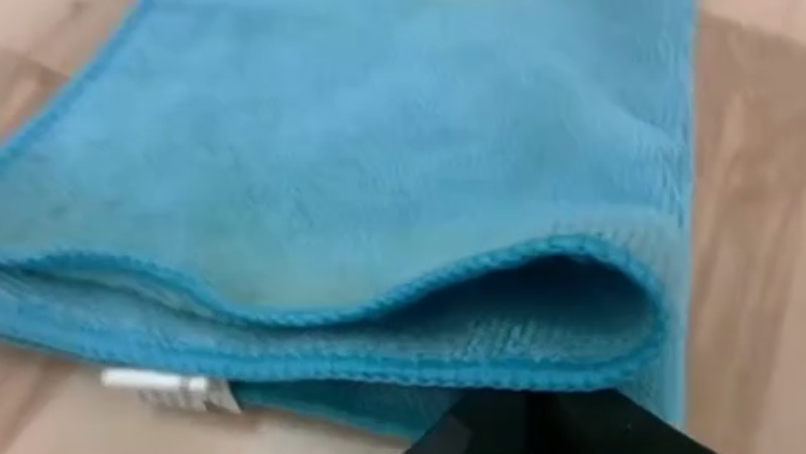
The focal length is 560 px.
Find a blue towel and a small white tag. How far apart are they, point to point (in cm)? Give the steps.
Blue towel: pixel (333, 204), depth ≈ 13.0 cm
Small white tag: pixel (192, 392), depth ≈ 10.4 cm
Gap in the image plane ≈ 4.3 cm
Depth gap = 13.0 - 10.4 = 2.6 cm
Total distance = sqrt(gap in the image plane^2 + depth gap^2) = sqrt(4.3^2 + 2.6^2) = 5.0 cm
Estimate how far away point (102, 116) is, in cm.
13.7
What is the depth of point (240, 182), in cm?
13.1
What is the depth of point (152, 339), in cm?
10.6
